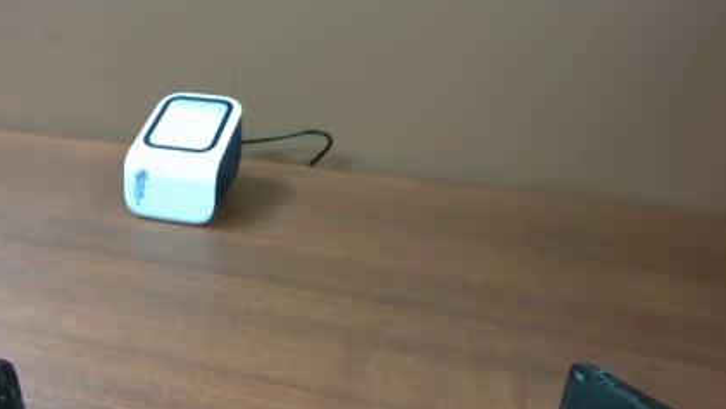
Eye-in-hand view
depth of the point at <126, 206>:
0.53 meters.
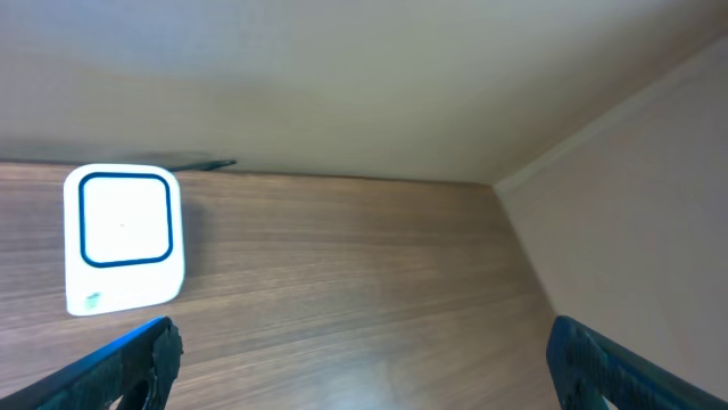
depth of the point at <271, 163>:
0.54 meters.
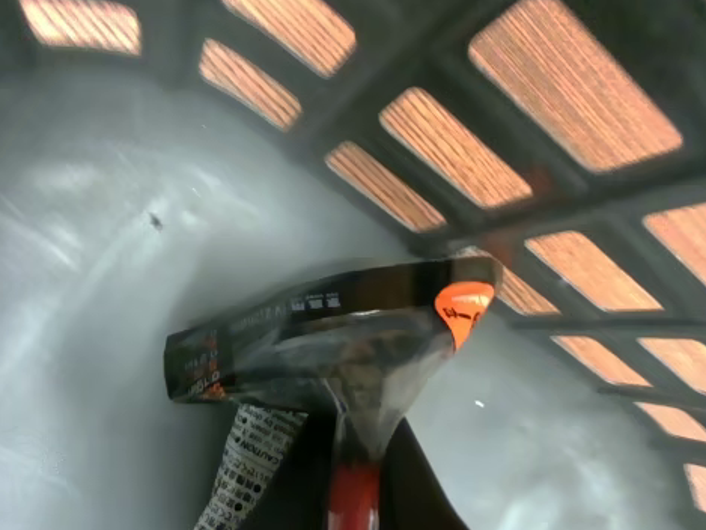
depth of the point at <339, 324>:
0.07 meters.
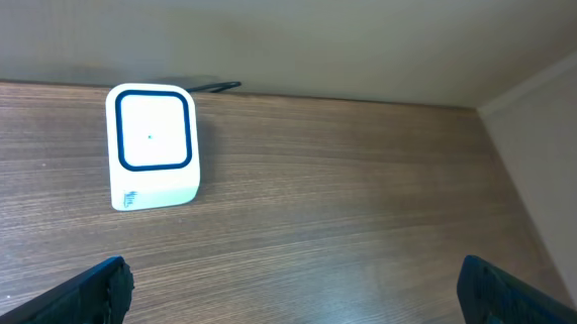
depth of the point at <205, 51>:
0.43 meters.
